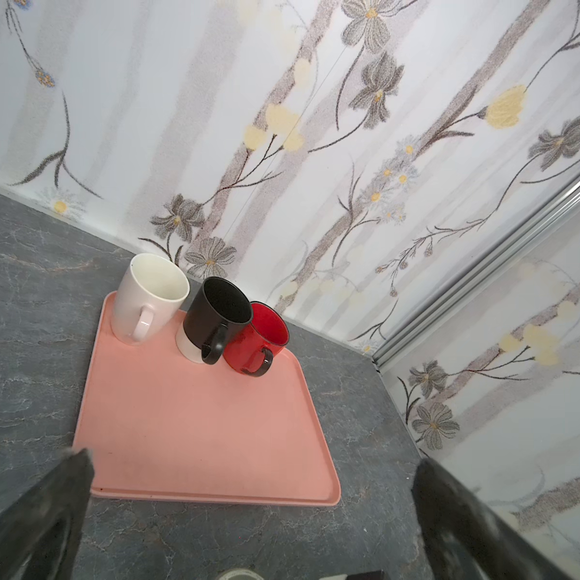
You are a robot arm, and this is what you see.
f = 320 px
can u tell if the black mug seen at (206, 335) is left or right of gripper
=> Left
The black mug seen at (206, 335): how far in front of the fingers, along the direction the hand points?
=> 317 mm
In a straight line, how far is the pink tray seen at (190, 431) from the fingertips?
=> 346 mm
Give the horizontal offset in the image from the fingertips to the red mug seen at (261, 341).
=> Right 21 mm
At what distance from the camera does the red mug seen at (261, 341) appear?
=> 491 mm
